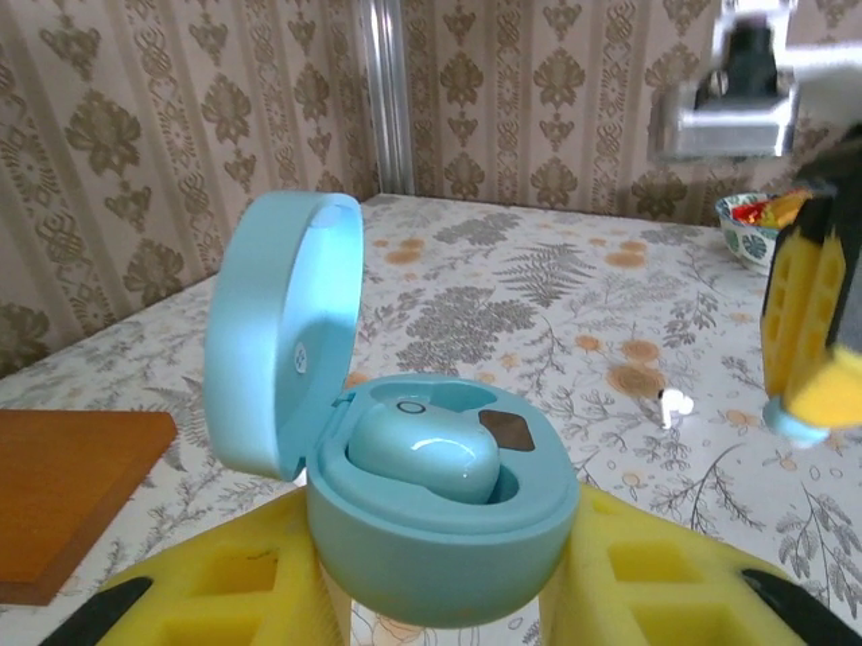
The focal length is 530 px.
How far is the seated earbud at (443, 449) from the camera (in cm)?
7.1
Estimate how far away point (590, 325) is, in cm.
43.6
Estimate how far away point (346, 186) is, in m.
0.771
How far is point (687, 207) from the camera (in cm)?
66.9
